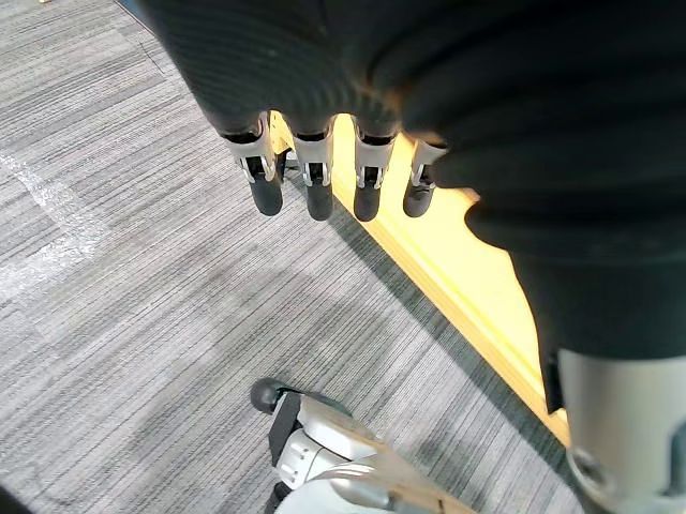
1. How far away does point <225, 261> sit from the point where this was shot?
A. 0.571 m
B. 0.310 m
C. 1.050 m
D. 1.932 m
A.
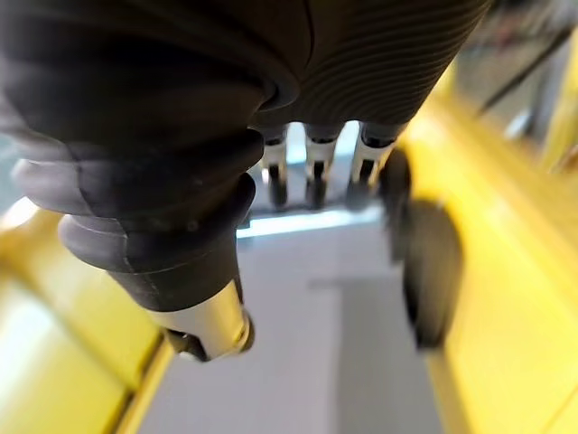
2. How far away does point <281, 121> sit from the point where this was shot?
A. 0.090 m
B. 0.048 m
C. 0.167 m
A.
